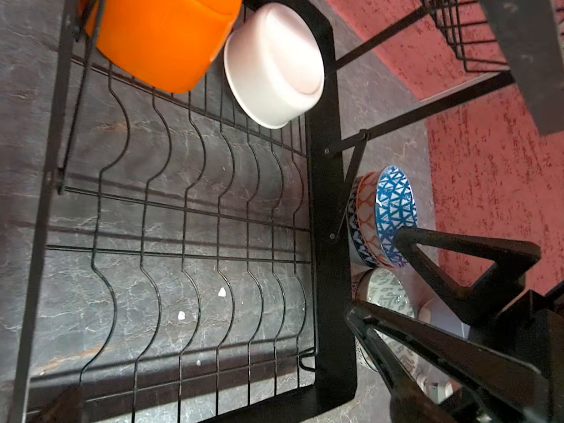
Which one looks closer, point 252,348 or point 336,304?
point 252,348

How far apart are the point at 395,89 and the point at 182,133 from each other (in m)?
0.58

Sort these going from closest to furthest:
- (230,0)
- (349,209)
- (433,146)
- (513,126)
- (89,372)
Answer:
(89,372) < (230,0) < (349,209) < (513,126) < (433,146)

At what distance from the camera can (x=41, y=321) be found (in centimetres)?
18.2

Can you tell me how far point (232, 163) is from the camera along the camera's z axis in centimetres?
32.9

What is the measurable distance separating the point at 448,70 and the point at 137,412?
86.2 cm

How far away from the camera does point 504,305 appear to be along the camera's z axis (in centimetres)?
23.0

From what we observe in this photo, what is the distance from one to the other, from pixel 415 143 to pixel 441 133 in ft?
0.52

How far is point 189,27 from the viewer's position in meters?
0.21

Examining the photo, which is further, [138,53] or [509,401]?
[138,53]

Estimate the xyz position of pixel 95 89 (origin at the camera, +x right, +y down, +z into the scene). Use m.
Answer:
(-0.152, -0.093, 0.234)

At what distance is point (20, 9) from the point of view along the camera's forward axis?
0.673ft

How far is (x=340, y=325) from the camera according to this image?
33.4 cm

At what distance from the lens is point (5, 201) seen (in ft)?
0.59

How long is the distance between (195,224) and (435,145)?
771 millimetres

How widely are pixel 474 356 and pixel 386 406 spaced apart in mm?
413

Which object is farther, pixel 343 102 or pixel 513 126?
pixel 513 126

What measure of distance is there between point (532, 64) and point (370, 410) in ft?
1.43

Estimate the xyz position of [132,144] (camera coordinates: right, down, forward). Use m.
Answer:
(-0.129, -0.053, 0.250)

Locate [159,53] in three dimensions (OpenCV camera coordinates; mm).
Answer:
(-91, -109, 220)

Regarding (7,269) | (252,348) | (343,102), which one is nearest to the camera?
(7,269)

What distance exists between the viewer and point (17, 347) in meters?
0.17

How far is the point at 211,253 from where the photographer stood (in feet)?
0.96
